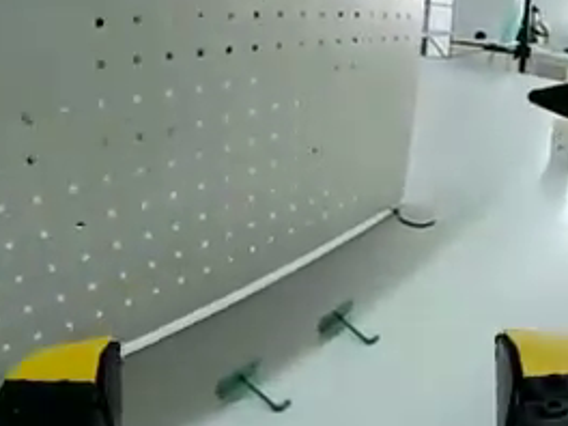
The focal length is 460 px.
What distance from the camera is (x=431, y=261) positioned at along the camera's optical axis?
49.0cm

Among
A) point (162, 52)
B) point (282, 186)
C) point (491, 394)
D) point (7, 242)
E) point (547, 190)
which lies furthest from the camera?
point (547, 190)

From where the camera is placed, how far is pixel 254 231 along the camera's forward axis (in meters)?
0.412

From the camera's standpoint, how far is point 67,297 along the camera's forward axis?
0.296 meters

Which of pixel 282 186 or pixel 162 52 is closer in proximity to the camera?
pixel 162 52

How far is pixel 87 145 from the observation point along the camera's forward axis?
26.8 cm

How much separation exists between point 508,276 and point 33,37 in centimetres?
48.7

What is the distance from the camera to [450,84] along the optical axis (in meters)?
1.429

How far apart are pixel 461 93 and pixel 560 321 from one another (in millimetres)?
1071

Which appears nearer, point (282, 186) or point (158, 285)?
point (158, 285)

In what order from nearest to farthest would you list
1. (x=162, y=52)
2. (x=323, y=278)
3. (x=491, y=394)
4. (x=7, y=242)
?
(x=7, y=242) → (x=162, y=52) → (x=491, y=394) → (x=323, y=278)

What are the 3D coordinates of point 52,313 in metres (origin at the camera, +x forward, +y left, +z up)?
(0.291, 0.163, -0.077)

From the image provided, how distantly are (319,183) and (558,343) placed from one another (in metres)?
0.366

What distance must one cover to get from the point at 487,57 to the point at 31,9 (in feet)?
7.693

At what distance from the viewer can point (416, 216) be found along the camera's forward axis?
587 millimetres

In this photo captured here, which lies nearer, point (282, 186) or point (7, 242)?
point (7, 242)

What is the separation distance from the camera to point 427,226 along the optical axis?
0.562 meters

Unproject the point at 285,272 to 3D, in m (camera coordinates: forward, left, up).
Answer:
(0.465, -0.001, -0.061)

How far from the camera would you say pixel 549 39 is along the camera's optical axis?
130.16 inches

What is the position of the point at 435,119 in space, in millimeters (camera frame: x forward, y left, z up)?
(1015, -358, 213)

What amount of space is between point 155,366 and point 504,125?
964 millimetres

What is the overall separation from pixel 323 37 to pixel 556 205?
0.468m

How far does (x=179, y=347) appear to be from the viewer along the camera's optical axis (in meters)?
0.364
